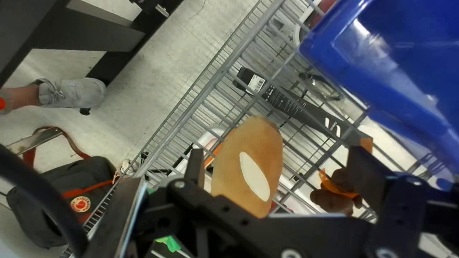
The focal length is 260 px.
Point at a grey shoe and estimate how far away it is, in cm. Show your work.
Pixel: (73, 94)
Endpoints: (70, 79), (70, 107)
Size in the image = 107 - 79 = 28 px
Real size ~ 8.3 cm
Distance = focal length * real size / size in the image = 260 * 8.3 / 28 = 77.1 cm
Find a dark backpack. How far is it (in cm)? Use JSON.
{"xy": [80, 204], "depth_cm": 91.3}
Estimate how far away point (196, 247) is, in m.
0.099
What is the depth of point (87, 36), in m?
0.506
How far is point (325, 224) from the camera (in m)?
0.090
